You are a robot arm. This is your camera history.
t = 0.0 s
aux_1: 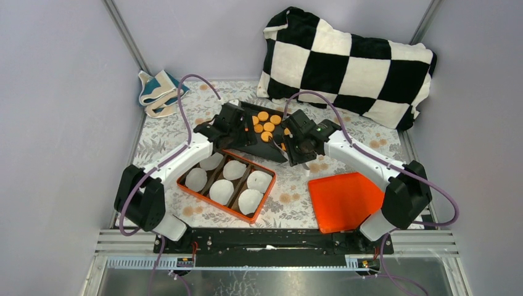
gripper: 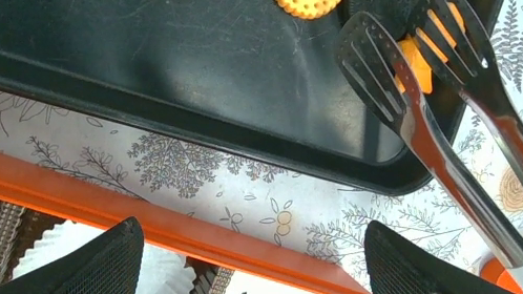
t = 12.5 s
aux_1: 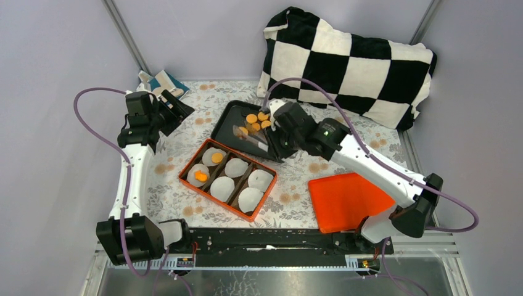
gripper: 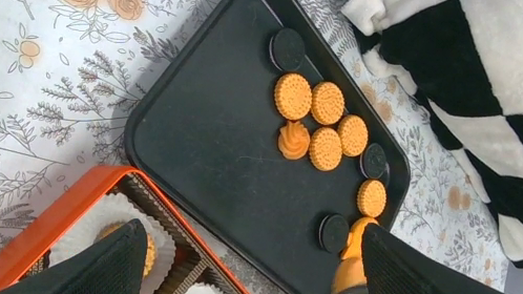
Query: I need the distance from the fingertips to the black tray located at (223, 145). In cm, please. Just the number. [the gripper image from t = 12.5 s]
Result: 29.0
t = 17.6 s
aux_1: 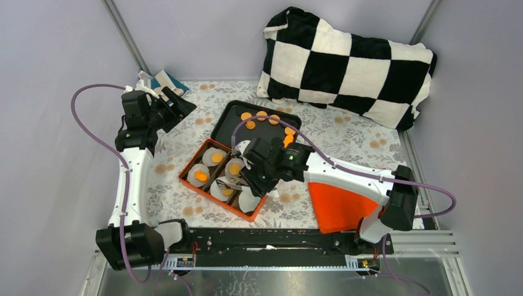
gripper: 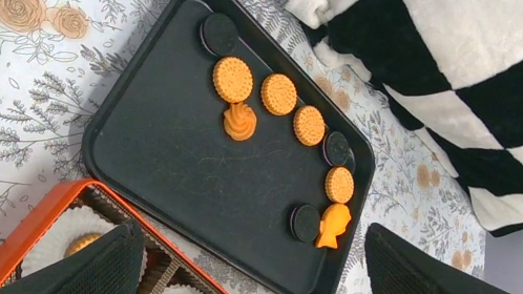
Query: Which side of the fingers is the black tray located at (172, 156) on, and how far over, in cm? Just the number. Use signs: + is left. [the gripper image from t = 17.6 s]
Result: 8.4
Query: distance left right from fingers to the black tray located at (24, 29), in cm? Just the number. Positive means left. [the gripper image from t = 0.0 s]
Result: 11.5
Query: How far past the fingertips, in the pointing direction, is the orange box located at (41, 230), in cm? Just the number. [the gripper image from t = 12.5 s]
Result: 8.1
